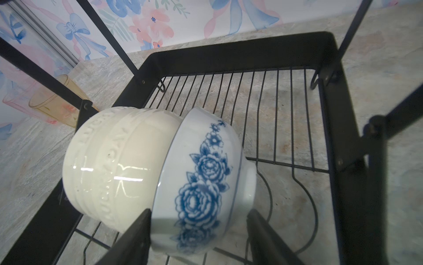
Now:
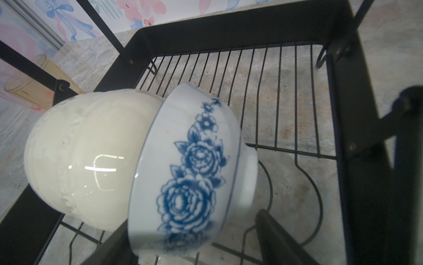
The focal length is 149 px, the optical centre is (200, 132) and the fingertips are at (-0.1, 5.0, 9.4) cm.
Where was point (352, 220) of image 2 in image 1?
[342, 228]
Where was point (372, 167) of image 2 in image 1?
[357, 180]
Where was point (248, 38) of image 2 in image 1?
[248, 62]
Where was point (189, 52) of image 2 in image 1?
[195, 73]
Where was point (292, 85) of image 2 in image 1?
[288, 104]
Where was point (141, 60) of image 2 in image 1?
[152, 80]
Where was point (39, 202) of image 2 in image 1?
[59, 208]
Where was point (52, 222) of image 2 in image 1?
[68, 228]
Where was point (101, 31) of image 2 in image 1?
[116, 52]
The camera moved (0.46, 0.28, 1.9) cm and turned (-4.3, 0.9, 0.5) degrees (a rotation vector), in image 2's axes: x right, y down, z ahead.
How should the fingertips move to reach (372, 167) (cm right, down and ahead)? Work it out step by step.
Match in image 1: (357, 180)
Lens distortion: small
With the camera's turn undone = (357, 180) rotated by (4.3, -0.9, -0.5) degrees = (349, 166)
Disparity in x = 349 − 372 = -23 px
Pixels from centre = 349 − 200 = 149 px
Depth = (focal length × move right − pixels from centre × move ahead) / disparity = (149 × 0.46 − 149 × 1.9) / (-23) = (68.54 − 283.1) / (-23) = -214.56 / (-23) = 9.3 cm
Right of the camera ≈ 10.9 cm
Down from the camera ≈ 2.1 cm
From the fingertips = (right, down, depth) − fingertips = (10.9, 2.1, 9.3) − (-0.1, 5.0, 9.4) = (11.0, -2.9, -0.1) cm
Between the fingers? no
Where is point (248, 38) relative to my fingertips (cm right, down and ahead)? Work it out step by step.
Match in image 1: (248, 62)
Lens distortion: small, but non-square pixels can throw off triangulation
Estimated depth ≈ 21.0 cm
Right of the camera ≈ 6.9 cm
Down from the camera ≈ -12.5 cm
From the fingertips = (right, down, depth) − fingertips = (6.9, -12.5, 21.0) − (-0.1, 5.0, 9.4) = (7.0, -17.5, 11.6) cm
Between the fingers? no
